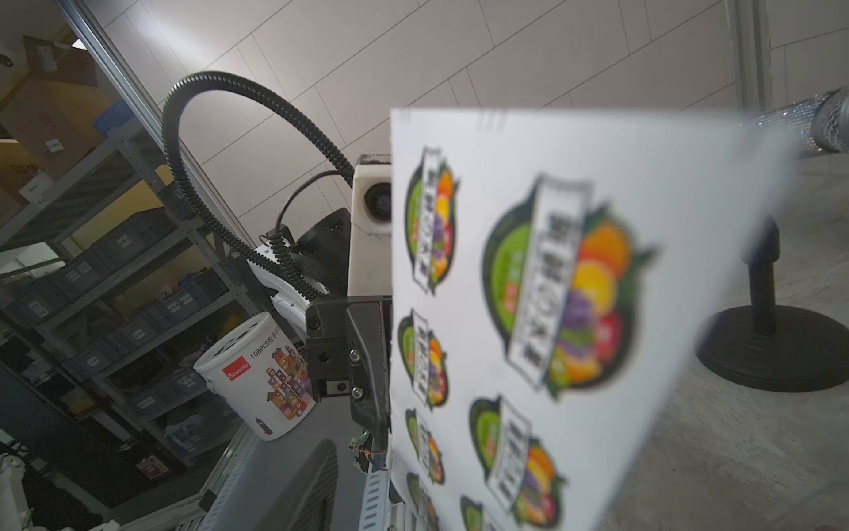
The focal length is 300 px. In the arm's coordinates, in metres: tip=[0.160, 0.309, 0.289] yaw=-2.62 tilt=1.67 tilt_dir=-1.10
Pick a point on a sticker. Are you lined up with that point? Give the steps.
Sticker: at (417, 363)
Going straight down, the gripper lands at: (429, 477)
Gap right in the image ≈ 0.012 m (measured in the arm's xy plane; from this camera angle, the point appears left of the landing spot)
Gap up in the image ≈ 0.007 m
Image right, in the arm's axes = (cos(yaw), sin(yaw)) = (cos(-2.62), sin(-2.62)) = (-0.867, -0.498)
Image up, in the arm's axes = (-sin(yaw), cos(yaw)) = (0.498, -0.867)
Move = gap right × image right + gap up × image up = 0.012 × (-0.867, -0.498) + 0.007 × (0.498, -0.867) = (-0.007, -0.012) m
Goal = tip + move = (0.160, 0.309) + (-0.007, -0.012) = (0.153, 0.297) m
Length of the move = √((-0.007)² + (-0.012)²) = 0.014 m
Lined up (within 0.02 m)? 0.014 < 0.02, so yes
